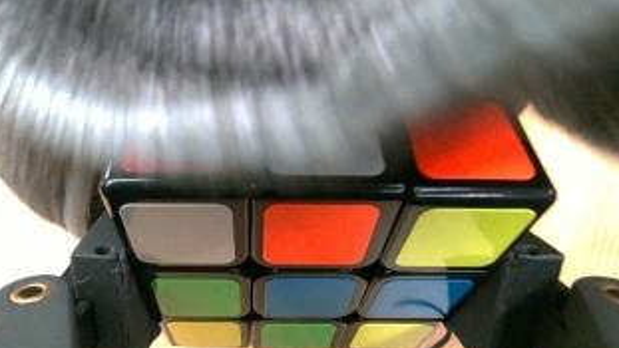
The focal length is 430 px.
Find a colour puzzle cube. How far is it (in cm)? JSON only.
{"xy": [377, 271], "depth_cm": 8.2}
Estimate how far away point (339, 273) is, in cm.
8.3
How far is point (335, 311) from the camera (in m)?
0.09
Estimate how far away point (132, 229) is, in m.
0.07
